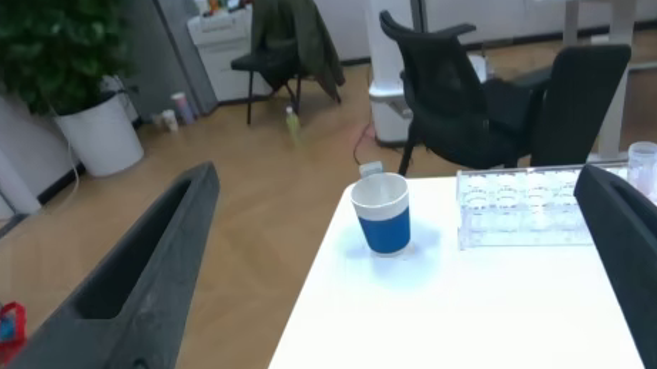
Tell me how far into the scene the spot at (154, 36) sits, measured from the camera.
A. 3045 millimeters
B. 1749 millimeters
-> A
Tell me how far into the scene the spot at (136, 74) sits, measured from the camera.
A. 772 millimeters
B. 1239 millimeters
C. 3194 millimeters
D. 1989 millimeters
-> C
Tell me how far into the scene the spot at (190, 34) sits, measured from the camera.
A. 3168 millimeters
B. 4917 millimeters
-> A
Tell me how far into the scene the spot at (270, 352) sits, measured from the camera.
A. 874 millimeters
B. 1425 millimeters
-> B
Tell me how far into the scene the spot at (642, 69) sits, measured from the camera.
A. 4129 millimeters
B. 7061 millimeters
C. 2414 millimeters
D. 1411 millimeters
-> C
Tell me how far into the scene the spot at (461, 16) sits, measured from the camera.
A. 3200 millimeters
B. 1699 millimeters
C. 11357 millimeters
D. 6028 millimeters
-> A
